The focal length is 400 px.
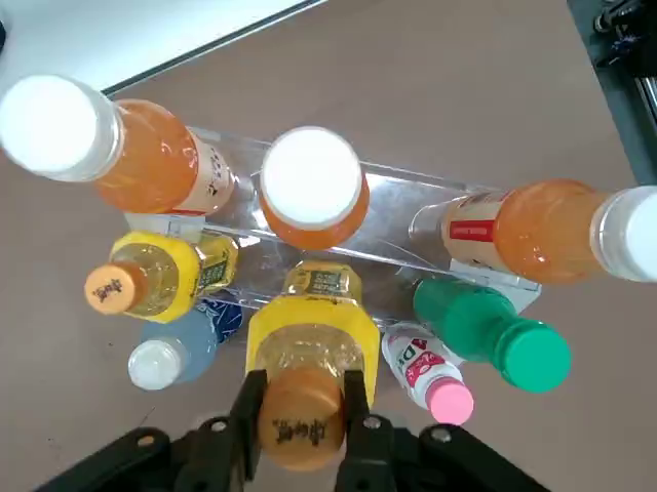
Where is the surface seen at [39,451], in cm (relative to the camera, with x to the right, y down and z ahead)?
(-39.4, 27.7, 53.7)

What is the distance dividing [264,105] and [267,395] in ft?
1.53

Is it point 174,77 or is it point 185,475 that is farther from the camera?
point 174,77

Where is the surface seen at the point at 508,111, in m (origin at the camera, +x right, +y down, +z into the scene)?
(0.243, -0.186, 0.536)

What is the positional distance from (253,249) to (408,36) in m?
0.35

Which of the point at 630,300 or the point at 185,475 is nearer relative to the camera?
the point at 185,475

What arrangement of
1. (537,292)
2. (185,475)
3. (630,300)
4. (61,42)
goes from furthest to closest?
1. (630,300)
2. (61,42)
3. (537,292)
4. (185,475)

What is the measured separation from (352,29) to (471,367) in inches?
19.28

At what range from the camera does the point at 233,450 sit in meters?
0.10

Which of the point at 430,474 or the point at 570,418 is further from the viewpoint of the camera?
the point at 570,418

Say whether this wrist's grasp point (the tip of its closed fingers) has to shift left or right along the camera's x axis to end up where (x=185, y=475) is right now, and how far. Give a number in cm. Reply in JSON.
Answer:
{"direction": "left", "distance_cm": 2.2}

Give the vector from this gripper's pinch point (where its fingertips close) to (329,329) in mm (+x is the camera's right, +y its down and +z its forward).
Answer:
(8, -21, 9)

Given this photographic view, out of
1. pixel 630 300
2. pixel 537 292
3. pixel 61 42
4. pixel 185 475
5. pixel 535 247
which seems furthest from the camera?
pixel 630 300

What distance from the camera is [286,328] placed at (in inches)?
6.54

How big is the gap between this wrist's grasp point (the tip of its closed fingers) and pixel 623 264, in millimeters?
141

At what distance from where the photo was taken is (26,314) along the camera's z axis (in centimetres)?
52.9

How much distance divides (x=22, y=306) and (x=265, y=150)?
43.8 centimetres

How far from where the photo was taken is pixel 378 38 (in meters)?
0.53

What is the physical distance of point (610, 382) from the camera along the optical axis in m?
0.56

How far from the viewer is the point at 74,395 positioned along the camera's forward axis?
0.54 meters

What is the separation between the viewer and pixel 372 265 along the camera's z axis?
1.641ft

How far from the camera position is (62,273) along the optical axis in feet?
1.74

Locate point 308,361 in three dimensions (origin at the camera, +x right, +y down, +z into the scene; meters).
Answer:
(-0.008, 0.042, 0.148)

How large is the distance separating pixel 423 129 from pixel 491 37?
0.506ft

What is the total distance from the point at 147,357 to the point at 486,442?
478 mm

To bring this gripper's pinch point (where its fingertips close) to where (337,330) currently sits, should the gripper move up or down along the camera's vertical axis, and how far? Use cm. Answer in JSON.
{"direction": "up", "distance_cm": 2.0}

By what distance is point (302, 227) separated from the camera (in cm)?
15.9
